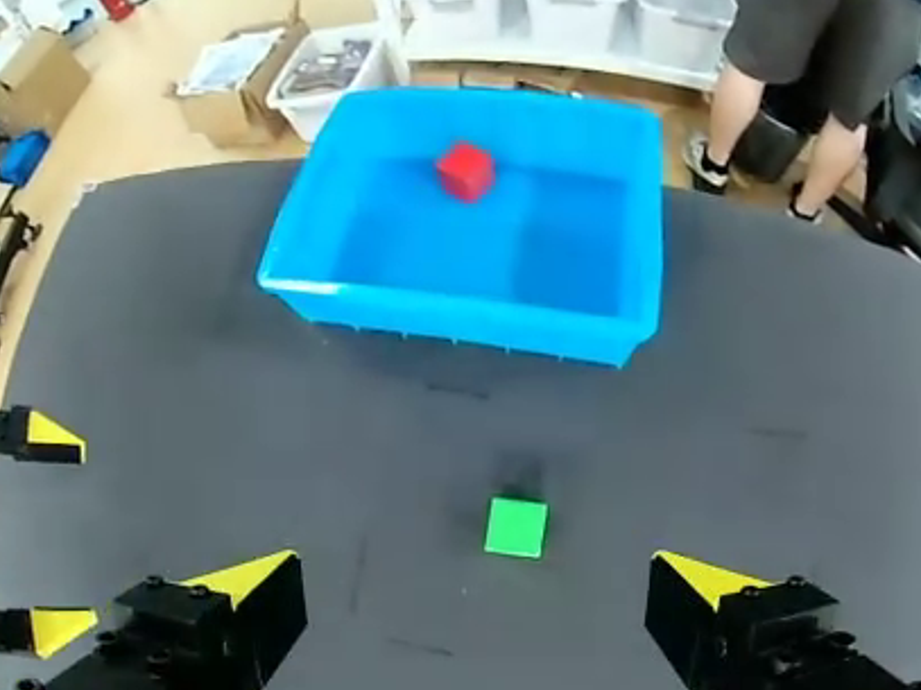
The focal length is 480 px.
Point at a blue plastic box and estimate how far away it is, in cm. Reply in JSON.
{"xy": [546, 265], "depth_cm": 31.2}
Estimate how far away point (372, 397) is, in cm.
29.9
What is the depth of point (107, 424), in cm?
30.4
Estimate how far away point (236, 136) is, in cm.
125.0
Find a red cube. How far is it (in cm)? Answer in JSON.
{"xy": [465, 170], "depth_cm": 30.2}
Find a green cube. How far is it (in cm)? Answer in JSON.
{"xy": [514, 521], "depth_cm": 24.7}
